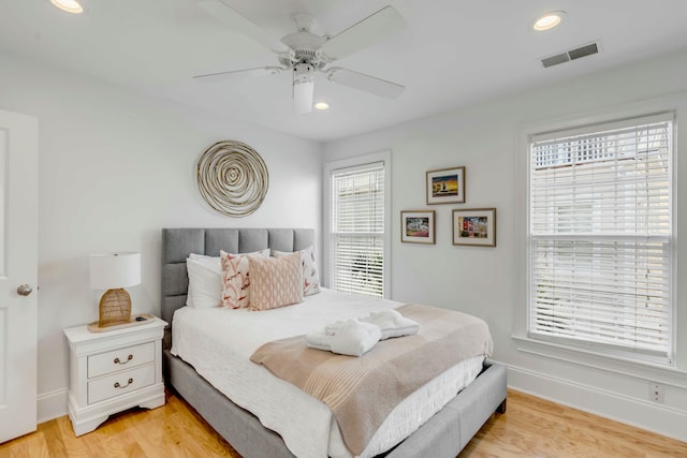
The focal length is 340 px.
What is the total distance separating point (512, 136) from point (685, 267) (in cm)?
147

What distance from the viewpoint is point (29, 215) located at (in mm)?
2203

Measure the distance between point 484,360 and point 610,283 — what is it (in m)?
1.08

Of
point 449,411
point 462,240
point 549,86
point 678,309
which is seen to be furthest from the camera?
point 462,240

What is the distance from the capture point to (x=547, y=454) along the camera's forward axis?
2049 mm

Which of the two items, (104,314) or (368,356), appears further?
(104,314)

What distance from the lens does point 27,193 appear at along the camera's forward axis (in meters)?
2.19

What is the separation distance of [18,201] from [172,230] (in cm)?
98

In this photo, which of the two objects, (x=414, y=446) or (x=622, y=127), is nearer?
(x=414, y=446)

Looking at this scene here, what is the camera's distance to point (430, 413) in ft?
5.95

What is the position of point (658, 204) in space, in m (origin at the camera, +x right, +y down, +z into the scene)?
(2.16, -0.17, 2.30)

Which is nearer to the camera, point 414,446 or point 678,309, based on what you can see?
point 414,446

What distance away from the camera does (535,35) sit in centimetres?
200

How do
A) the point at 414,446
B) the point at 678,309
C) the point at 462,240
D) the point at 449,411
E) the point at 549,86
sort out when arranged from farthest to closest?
the point at 462,240 → the point at 549,86 → the point at 678,309 → the point at 449,411 → the point at 414,446

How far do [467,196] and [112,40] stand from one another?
116 inches

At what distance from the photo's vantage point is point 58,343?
8.02ft

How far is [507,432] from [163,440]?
227 centimetres

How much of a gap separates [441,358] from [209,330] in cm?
154

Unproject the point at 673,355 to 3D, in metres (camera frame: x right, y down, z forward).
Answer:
(2.21, 0.85, 2.24)

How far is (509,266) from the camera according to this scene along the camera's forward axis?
9.50 feet

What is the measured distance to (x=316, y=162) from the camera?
14.5ft

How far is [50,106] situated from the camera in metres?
2.41

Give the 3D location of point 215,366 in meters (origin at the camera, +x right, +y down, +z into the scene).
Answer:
(-0.83, 0.89, 2.17)
